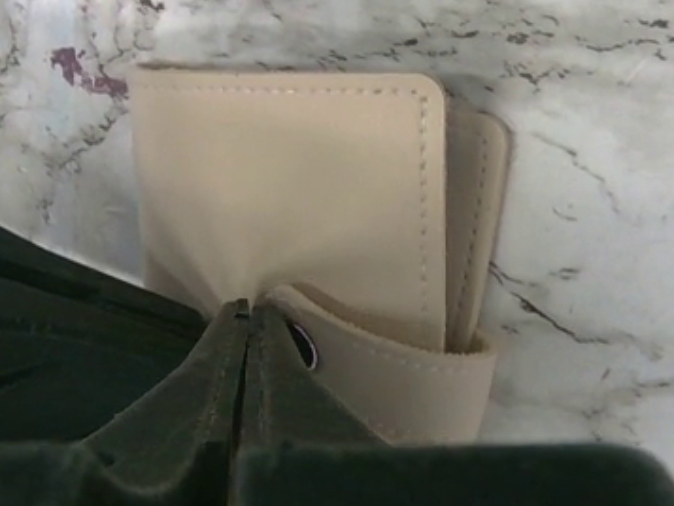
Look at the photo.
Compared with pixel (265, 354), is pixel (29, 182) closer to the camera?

No

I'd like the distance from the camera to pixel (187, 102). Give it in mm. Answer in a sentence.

The camera is 144mm from pixel (187, 102).

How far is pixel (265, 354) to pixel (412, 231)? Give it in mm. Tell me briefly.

About 35mm.

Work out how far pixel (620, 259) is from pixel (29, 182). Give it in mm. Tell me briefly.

Looks like 149mm.

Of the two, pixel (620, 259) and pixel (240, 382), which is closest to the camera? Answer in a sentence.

Pixel (240, 382) is nearer the lens.

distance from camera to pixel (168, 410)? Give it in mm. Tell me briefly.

Estimated at 90mm.

